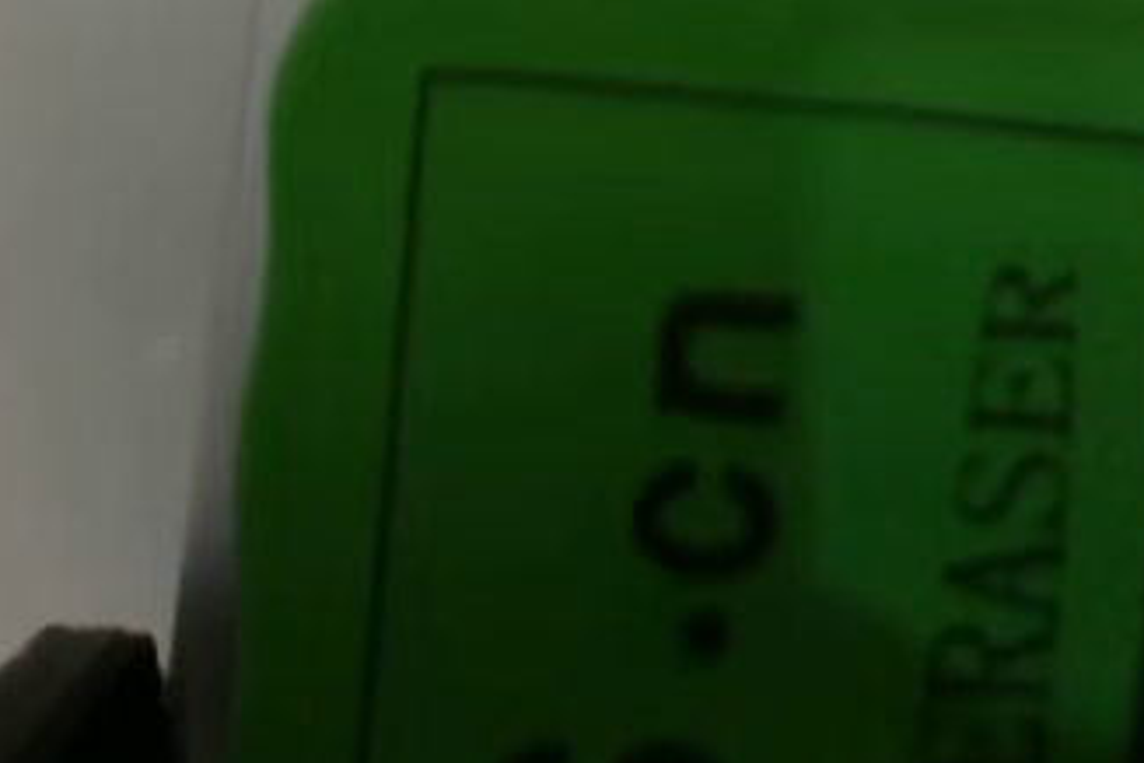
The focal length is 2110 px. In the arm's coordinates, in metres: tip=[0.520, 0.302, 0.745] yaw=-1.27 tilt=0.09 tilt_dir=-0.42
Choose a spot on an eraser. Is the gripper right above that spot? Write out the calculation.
Eraser: pixel (865, 446)
Where the gripper would land: (767, 692)
Gap right in the picture ≈ 0.003 m
Gap up in the picture ≈ 0.024 m
Picture right, in the arm's axes = (cos(yaw), sin(yaw)) = (cos(-1.27), sin(-1.27)) = (0.296, -0.955)
Picture up, in the arm's axes = (-sin(yaw), cos(yaw)) = (0.955, 0.296)
Move = gap right × picture right + gap up × picture up = 0.003 × (0.296, -0.955) + 0.024 × (0.955, 0.296) = (0.024, 0.004) m
Goal = tip + move = (0.520, 0.302) + (0.024, 0.004) = (0.544, 0.306) m
Length of the move = √(0.024² + 0.004²) = 0.024 m
Lined up (within 0.02 m)? 0.024 ≥ 0.02, so no
